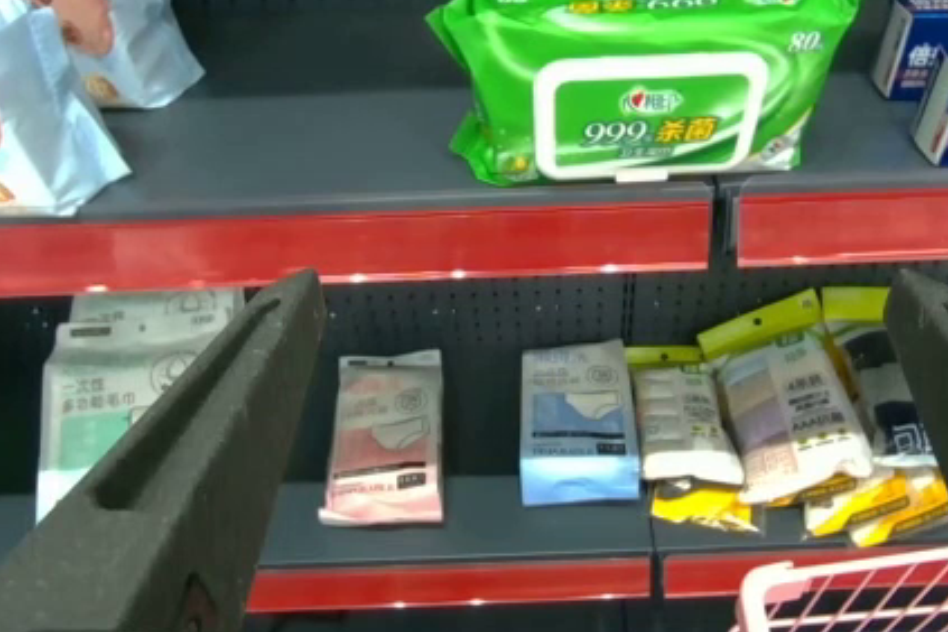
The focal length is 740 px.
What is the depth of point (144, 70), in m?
0.471
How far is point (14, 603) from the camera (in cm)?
6.9
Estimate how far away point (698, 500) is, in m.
0.699
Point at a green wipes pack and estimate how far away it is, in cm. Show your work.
Position in the image: (648, 68)
Edges: (474, 85), (832, 58)
Span in the image = sqrt((832 - 474)^2 + (85 - 58)^2) = 359 px
Physical span ≈ 16.9 cm
Depth = focal length * physical span / span in the image = 740 * 16.9 / 359 = 34.8 cm
